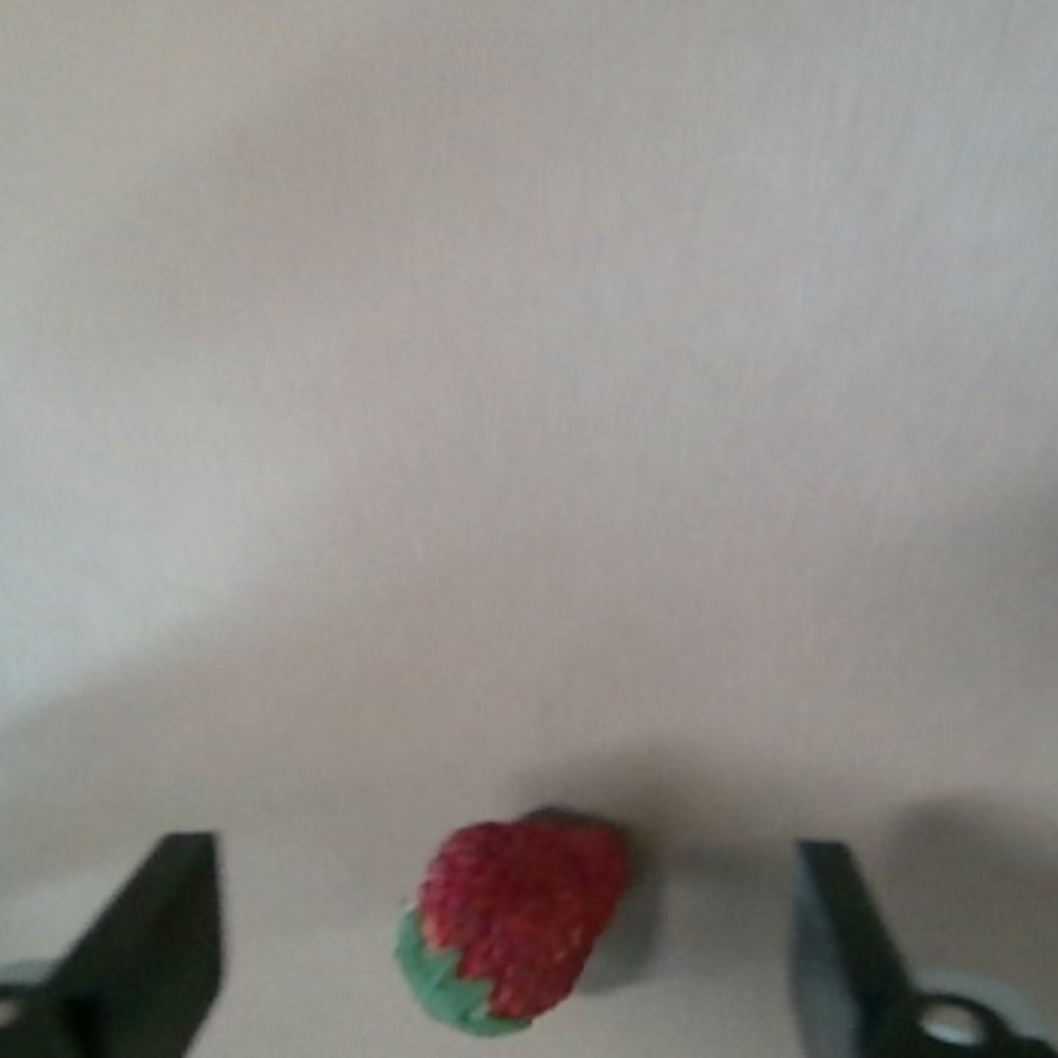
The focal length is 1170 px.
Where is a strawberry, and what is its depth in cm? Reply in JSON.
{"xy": [518, 896], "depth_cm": 16.6}
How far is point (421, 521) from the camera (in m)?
0.201
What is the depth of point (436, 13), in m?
0.188
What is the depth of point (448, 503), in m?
0.197
